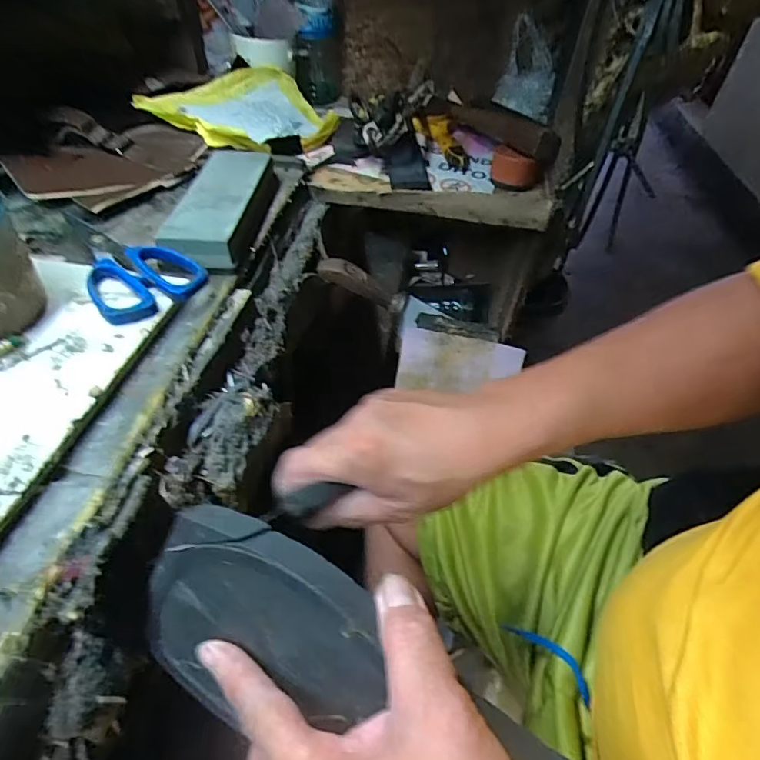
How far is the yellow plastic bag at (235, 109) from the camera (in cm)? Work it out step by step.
Edges: (145, 112), (334, 112)
Actual size ≈ 24.3 cm
Size in the image = 334 - 145 = 189 px
Focal length ≈ 500 px
Depth = focal length * actual size / size in the image = 500 * 24.3 / 189 = 64.3 cm
